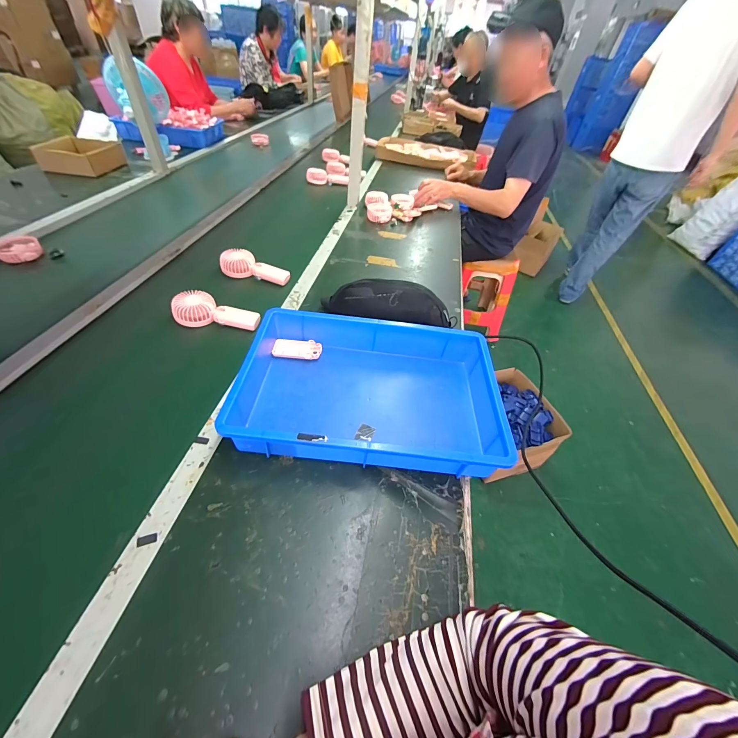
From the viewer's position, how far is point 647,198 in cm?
174.3

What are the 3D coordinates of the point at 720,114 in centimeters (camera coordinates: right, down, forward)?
(158.8, -115.1, 144.9)

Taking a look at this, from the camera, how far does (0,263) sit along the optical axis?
30.40 inches

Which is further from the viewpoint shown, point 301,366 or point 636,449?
point 636,449

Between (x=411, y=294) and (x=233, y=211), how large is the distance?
0.787 meters

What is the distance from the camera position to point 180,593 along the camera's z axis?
0.370 metres

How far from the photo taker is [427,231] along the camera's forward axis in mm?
1134

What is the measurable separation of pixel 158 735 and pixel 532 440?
1.158 meters

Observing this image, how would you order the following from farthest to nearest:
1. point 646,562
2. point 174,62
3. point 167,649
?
point 174,62, point 646,562, point 167,649

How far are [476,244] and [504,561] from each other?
129.5cm

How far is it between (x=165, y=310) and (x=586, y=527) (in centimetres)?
153.1

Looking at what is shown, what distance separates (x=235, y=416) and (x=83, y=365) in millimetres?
400

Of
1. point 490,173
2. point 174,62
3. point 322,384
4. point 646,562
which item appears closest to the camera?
point 322,384

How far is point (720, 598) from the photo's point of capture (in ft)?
3.461

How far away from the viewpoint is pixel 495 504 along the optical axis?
1.192m

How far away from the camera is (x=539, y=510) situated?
3.898 ft

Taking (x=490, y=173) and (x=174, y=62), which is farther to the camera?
(x=174, y=62)

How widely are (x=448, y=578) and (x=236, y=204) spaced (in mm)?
1254

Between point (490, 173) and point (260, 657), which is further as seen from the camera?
point (490, 173)

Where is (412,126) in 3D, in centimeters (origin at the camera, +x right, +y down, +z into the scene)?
(28.6, -158.8, 210.3)

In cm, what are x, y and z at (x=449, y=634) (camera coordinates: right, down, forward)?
(8.3, 27.3, 33.0)

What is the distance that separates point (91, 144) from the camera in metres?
1.291

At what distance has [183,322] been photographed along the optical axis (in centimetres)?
68.6
